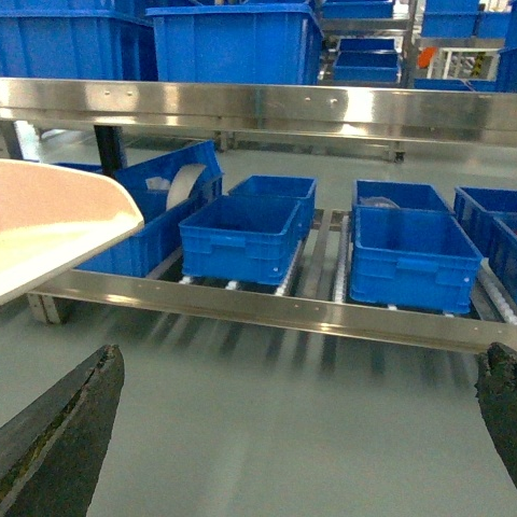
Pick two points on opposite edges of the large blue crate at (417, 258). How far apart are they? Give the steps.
True size ≈ 31.8 cm
Edges: (353, 251), (478, 266)
Size in pixels = sqrt((478 - 353)^2 + (266 - 251)^2) = 126 px
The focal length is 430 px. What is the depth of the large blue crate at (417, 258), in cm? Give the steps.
Depth = focal length * true size / size in pixels = 430 * 31.8 / 126 = 108.5 cm
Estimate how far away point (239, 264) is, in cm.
126.7
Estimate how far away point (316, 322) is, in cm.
120.1
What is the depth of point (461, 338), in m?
1.143
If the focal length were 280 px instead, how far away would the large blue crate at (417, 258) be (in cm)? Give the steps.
Depth = focal length * true size / size in pixels = 280 * 31.8 / 126 = 70.7 cm
